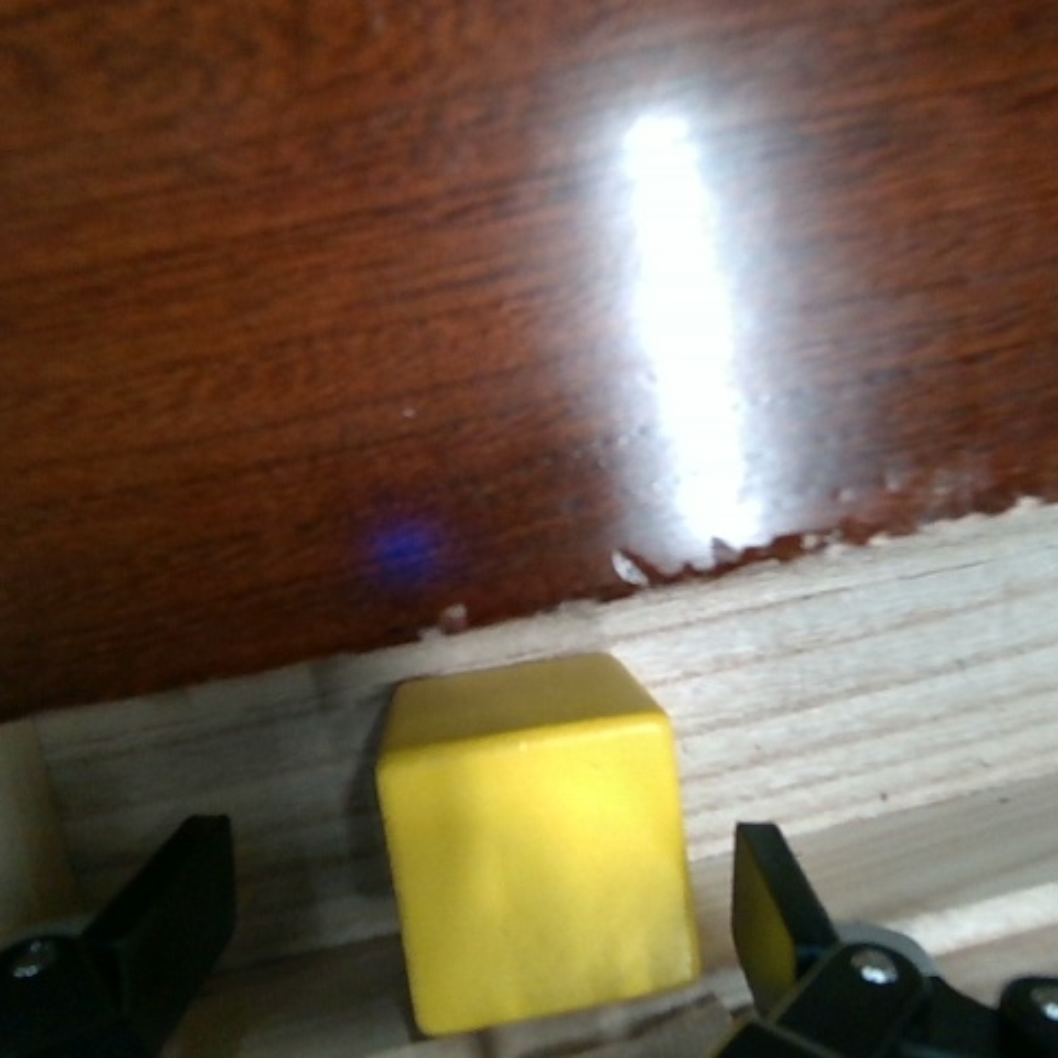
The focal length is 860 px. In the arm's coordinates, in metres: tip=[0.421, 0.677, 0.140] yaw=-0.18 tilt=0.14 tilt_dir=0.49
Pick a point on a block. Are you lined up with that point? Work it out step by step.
Block: pixel (536, 834)
Where the gripper would land: (491, 842)
Error right in the picture ≈ 0.006 m
Error up in the picture ≈ 0.011 m
Picture right, in the arm's axes = (cos(yaw), sin(yaw)) = (cos(-0.18), sin(-0.18)) = (0.984, -0.179)
Picture up, in the arm's axes = (-sin(yaw), cos(yaw)) = (0.179, 0.984)
Move = error right · picture right + error up · picture up = 0.006 · (0.984, -0.179) + 0.011 · (0.179, 0.984) = (0.008, 0.010) m
New position = tip + move = (0.421, 0.677) + (0.008, 0.010) = (0.429, 0.687) m
Length of the move = √(0.008² + 0.010²) = 0.013 m
Lined up (within 0.02 m)? 0.013 < 0.02, so yes
